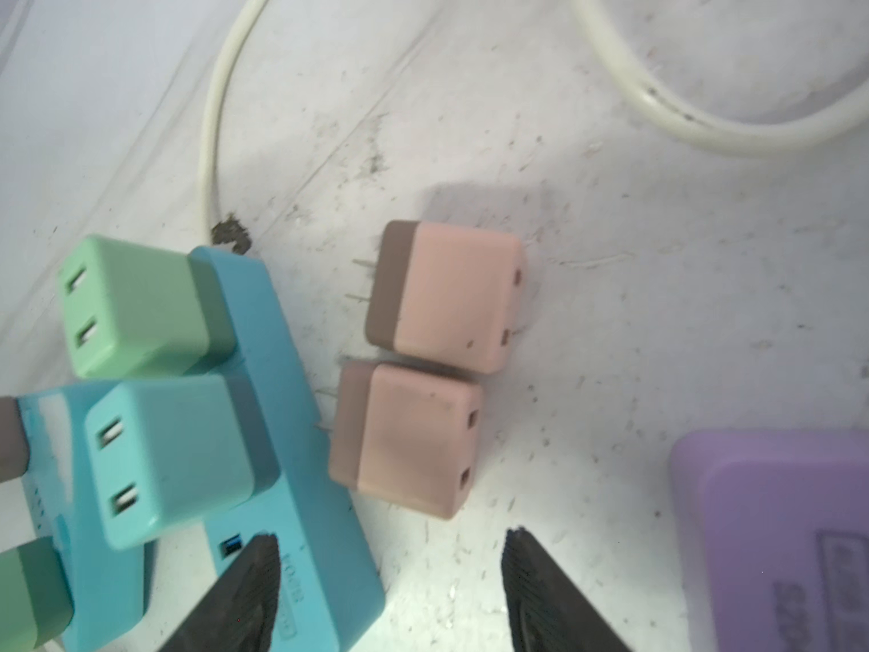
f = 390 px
What's the left-right, up-down, front-back correction to get the jaws on the green plug @ (129,309) in inches? Answer: 3.1 inches to the left; 1.5 inches up; 1.9 inches forward
Give me the fingertip distance to the teal plug @ (165,458). Use inches. Answer: 2.5 inches
Does the TCP fall short of the blue socket strip after 4 inches along its heading? Answer: no
